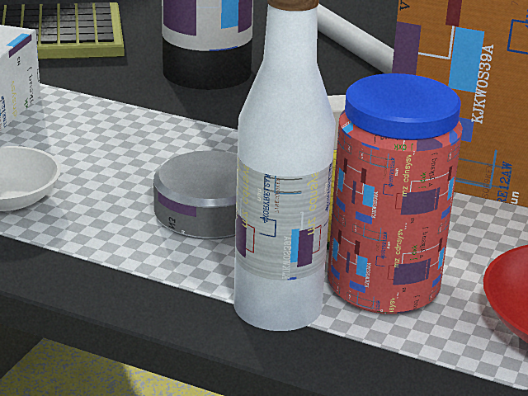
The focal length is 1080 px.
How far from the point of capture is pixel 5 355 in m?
1.934

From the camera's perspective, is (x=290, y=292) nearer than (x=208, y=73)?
Yes

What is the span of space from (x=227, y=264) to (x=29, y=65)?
0.324m

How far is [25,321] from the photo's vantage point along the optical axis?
2.431ft

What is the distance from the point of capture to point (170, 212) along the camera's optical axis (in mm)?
800

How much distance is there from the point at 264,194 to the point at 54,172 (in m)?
0.248

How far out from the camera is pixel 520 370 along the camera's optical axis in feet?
2.238

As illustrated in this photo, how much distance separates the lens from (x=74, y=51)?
1094 mm

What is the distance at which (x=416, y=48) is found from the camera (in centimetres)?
83.6

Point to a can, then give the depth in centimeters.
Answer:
(197,195), 79.2 centimeters

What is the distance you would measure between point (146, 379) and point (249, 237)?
4.316 ft

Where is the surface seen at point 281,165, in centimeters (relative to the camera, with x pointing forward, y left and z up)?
(64.9, -1.1, 2.0)

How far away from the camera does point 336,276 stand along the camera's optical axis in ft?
2.409

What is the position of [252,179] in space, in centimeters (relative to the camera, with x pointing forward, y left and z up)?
(66.2, 0.7, 1.1)

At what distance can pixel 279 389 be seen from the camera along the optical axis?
67.2 cm

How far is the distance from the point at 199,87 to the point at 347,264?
14.79 inches

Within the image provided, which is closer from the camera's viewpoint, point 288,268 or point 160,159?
point 288,268

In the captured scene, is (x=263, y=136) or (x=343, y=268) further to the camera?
(x=343, y=268)
